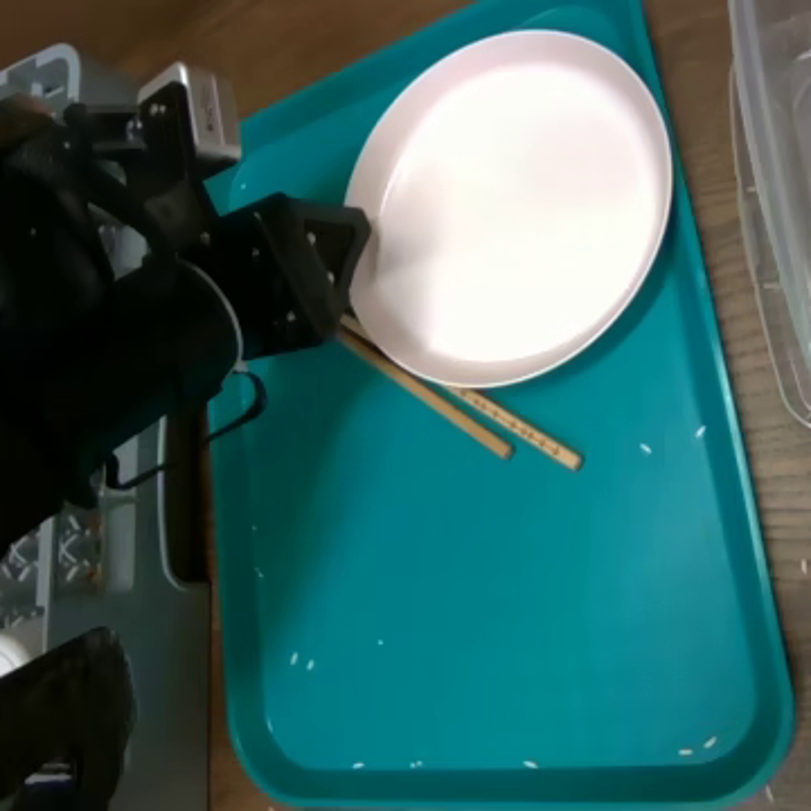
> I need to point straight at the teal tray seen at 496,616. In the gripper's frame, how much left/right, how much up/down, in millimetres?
It's 8 millimetres to the right and 177 millimetres down in the gripper's frame.
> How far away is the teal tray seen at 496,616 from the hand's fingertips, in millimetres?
Roughly 279 millimetres.
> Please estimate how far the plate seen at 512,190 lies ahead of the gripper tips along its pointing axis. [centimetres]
That'd be 32.9 centimetres.
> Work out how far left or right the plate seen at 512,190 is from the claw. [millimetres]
Roughly 16 millimetres to the right.
